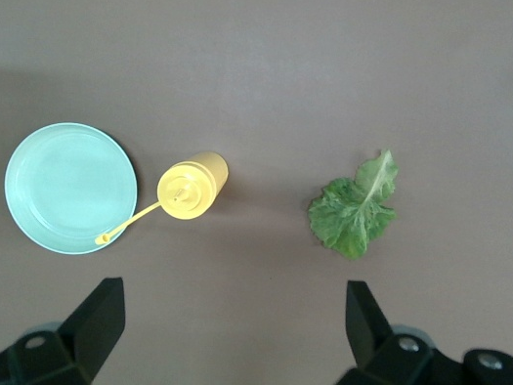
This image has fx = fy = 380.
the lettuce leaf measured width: 10.6 cm.
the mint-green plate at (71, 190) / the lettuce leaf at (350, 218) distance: 42.7 cm.
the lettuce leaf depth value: 56.8 cm.
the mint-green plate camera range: 57.8 cm.
